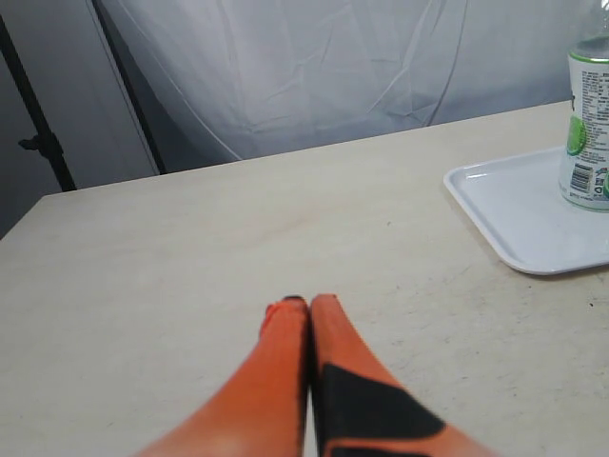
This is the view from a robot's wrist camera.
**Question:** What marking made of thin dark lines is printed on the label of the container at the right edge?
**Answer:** A barcode

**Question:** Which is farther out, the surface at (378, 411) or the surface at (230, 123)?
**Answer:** the surface at (230, 123)

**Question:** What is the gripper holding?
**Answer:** Nothing that can be seen

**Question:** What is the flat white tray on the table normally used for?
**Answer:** Holding or carrying things

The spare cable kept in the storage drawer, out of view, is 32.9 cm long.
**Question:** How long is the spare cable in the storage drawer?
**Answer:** 32.9 cm

